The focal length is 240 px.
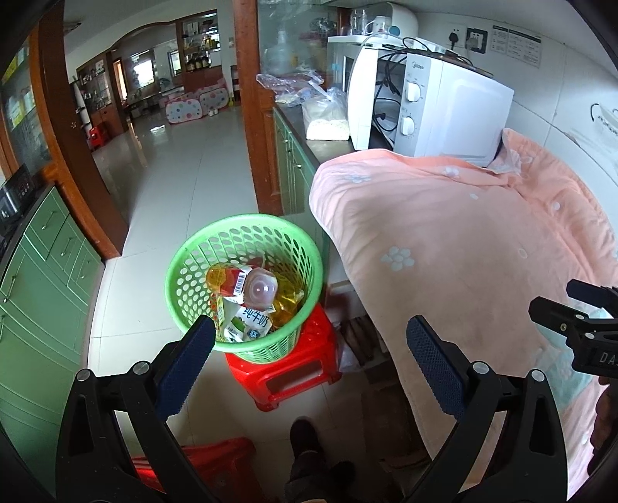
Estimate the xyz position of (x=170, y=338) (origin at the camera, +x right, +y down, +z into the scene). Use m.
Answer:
(-0.681, 0.427, 0.945)

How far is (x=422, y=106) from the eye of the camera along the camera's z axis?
34.2 centimetres

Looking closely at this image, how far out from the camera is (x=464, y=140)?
0.40m

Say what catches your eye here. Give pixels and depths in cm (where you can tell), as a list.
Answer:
- clear bottle (243,284)
- red stool (294,372)
- green basket (185,279): 40.0 cm
- tiled floor (185,186): 177.4 cm

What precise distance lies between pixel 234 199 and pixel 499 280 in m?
1.63

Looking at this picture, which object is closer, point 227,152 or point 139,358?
point 139,358

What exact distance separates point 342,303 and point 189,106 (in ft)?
12.58

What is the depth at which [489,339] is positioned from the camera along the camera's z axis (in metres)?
0.21

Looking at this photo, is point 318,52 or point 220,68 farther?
point 220,68

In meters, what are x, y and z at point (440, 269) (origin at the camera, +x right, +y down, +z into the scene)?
(0.172, 0.026, 0.284)

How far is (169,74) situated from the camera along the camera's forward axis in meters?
3.44

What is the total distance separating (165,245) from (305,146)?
1228mm

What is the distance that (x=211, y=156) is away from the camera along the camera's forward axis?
6.964ft

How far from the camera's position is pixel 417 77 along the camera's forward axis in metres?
0.32

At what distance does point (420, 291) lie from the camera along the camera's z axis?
0.27 metres

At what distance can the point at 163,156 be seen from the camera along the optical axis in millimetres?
2255

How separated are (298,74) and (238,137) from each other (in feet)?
6.04

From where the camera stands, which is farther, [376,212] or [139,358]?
[139,358]
